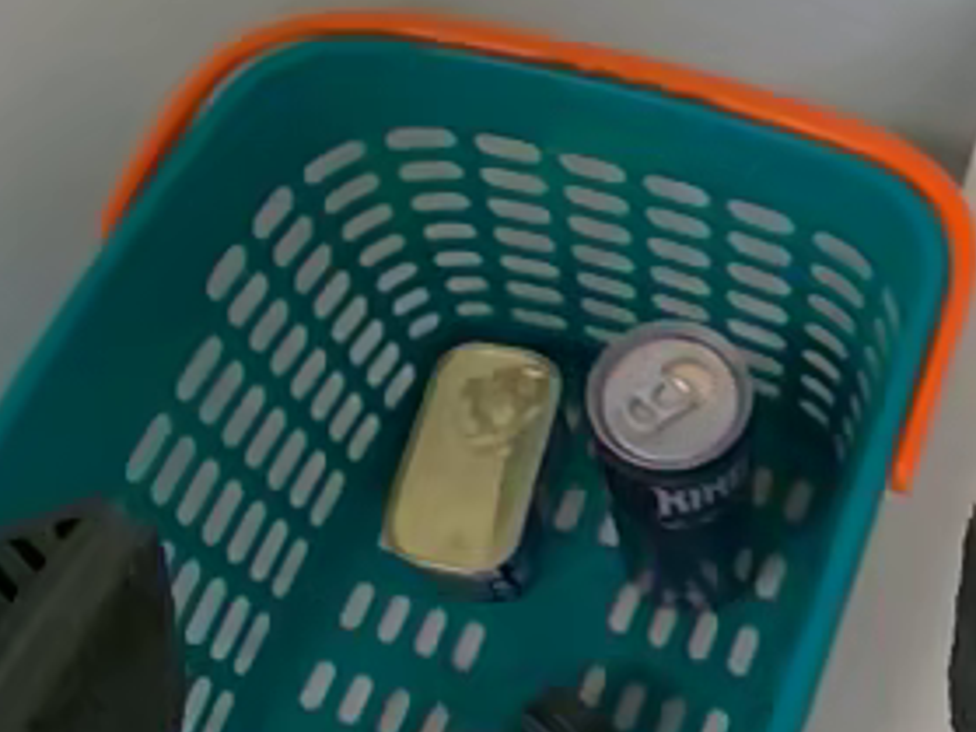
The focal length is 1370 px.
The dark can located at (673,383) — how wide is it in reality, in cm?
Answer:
4.9 centimeters.
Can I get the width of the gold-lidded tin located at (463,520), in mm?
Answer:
60 millimeters.
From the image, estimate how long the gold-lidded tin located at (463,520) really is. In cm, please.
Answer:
10.4 centimeters.
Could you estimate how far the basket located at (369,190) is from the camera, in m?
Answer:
0.539 meters.
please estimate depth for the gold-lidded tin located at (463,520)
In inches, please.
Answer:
21.6 inches.
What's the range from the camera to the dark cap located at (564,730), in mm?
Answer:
508 millimeters.
